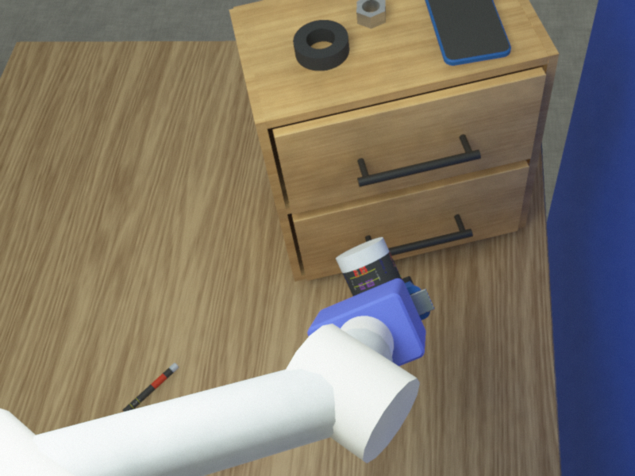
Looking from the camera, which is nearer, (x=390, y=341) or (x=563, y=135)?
(x=390, y=341)

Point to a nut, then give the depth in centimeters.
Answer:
[372,17], 88.8 centimeters

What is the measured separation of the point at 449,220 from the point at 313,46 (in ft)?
0.985

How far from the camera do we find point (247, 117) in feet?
4.229

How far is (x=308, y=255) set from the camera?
1.041 m

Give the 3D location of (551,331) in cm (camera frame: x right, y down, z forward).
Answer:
(30.1, 12.0, 102.5)

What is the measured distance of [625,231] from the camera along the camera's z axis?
1.027 m

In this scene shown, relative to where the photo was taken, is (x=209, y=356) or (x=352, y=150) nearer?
(x=352, y=150)

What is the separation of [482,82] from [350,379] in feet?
1.546

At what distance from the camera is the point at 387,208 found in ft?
3.254

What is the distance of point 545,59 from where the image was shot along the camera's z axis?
2.795 feet

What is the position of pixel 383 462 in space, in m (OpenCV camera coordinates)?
(0.079, 0.268, 0.954)

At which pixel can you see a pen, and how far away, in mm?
[151,388], 1030 mm

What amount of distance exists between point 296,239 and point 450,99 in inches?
14.20

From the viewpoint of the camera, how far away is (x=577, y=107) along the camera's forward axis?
4.637 feet

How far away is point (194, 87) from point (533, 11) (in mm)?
636

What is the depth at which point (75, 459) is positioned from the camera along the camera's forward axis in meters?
0.434

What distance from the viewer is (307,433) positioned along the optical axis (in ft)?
1.600
